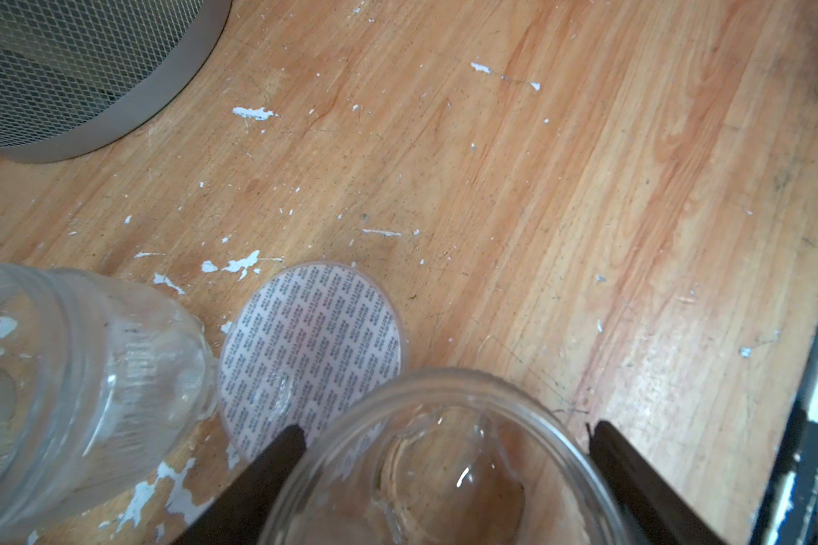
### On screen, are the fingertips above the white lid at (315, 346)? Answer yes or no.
No

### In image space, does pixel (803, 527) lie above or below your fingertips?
Below

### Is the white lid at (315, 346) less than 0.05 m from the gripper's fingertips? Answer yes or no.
No

